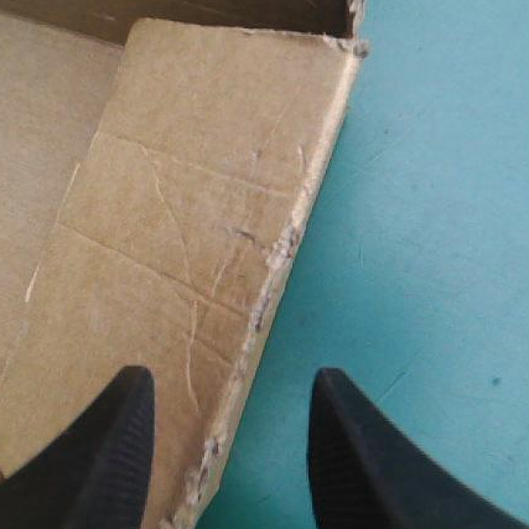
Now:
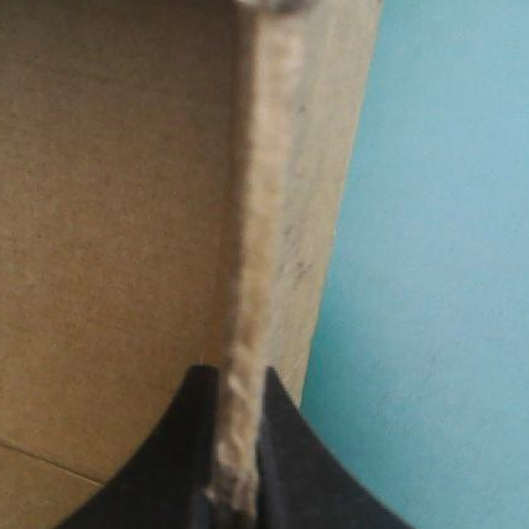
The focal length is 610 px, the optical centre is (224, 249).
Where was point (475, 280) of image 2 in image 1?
[432, 37]
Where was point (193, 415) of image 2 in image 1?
on the gripper
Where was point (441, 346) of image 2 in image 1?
[375, 121]
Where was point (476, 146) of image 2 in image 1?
out of view
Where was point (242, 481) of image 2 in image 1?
moved
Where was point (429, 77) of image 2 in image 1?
out of view
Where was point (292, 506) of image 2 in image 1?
on the gripper
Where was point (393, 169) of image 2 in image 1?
out of view
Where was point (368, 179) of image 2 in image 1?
out of view
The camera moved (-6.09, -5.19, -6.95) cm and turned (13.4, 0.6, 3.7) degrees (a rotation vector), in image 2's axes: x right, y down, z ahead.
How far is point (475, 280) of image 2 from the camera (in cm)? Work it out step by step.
Same point in image 1: (432, 37)
Lens distortion: small
With the camera's turn undone = (432, 37) rotated by (-13.4, -0.6, -3.7) degrees = (405, 176)
Shift in y = 176 - 280 = -104 px
Pixels from centre = 176 - 249 = -73 px
Depth = (focal length * move down - pixels from centre * move ahead) / shift = (610 * (-5.19) - (-73) * (-6.95)) / (-104) = (-3165.9 - 507.35) / (-104) = -3673.25 / (-104) = 35.3 cm
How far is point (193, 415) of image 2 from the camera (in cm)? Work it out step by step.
Same point in image 1: it moves with the camera, so can't triangulate
Depth by eye: about 9.7 cm
